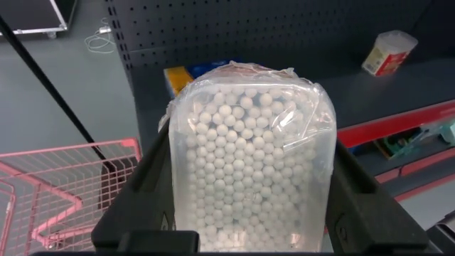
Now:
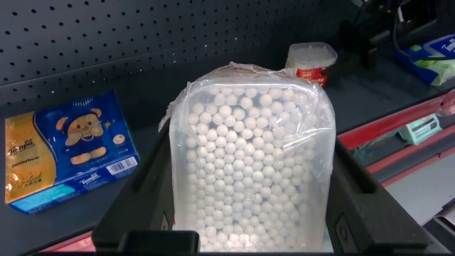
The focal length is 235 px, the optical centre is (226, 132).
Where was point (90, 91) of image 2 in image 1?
[204, 62]
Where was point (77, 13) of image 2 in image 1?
out of view
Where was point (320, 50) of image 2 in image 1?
[404, 39]
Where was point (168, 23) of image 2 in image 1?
[278, 10]
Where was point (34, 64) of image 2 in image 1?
[175, 33]
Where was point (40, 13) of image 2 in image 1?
out of view
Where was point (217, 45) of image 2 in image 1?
[306, 34]
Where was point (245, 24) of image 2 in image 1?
[332, 18]
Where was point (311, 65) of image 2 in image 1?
[398, 50]
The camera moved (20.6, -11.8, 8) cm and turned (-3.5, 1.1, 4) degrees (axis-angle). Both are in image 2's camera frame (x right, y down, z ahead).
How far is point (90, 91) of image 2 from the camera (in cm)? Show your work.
Match in image 1: (204, 62)
Lens distortion: small
With the camera's turn undone = (204, 62) rotated by (3.5, -1.1, -4) degrees = (193, 48)
Parallax in x = 193 − 90 = 103 px
Pixels from centre = 193 − 226 = -33 px
Depth = (focal length × move right − pixels from centre × move ahead) ÷ parallax = (235 × 20.6 − (-33) × 8) ÷ 103 = (4841 − (-264)) ÷ 103 = 5105 ÷ 103 = 49.6 cm
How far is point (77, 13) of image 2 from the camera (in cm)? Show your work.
Match in image 1: out of view, so can't triangulate
Depth ≈ 38.8 cm
